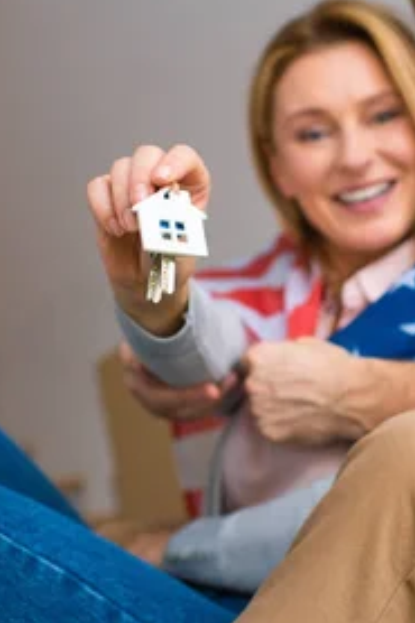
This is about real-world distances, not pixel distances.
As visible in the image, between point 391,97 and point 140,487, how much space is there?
1561 millimetres

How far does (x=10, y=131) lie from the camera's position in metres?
4.78

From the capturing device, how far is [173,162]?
1.06 m

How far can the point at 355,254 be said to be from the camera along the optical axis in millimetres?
1587

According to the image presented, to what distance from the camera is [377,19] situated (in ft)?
5.04

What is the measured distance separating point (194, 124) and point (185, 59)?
0.21 metres

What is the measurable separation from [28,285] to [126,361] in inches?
128

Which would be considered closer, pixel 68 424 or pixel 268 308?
pixel 268 308

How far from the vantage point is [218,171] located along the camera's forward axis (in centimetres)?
365

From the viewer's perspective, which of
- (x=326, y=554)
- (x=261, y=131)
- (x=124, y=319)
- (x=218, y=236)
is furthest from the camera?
(x=218, y=236)

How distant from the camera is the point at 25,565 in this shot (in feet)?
3.27

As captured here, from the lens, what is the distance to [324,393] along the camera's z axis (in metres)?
1.30

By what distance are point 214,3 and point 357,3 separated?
7.41 feet

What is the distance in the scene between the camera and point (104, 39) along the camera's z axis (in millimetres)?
4256

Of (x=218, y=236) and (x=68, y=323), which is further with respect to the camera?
(x=68, y=323)

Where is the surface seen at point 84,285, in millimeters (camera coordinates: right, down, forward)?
(-402, -84, 4432)

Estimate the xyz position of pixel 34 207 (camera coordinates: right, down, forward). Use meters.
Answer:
(-0.60, -0.36, 4.68)

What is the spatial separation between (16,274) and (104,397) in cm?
186

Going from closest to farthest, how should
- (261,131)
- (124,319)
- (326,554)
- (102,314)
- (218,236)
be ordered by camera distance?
1. (326,554)
2. (124,319)
3. (261,131)
4. (218,236)
5. (102,314)

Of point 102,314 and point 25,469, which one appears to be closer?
point 25,469

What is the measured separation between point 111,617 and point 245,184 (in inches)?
104

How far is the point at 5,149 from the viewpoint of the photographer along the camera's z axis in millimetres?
4811

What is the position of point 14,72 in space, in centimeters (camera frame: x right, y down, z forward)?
(-67, -83, 474)
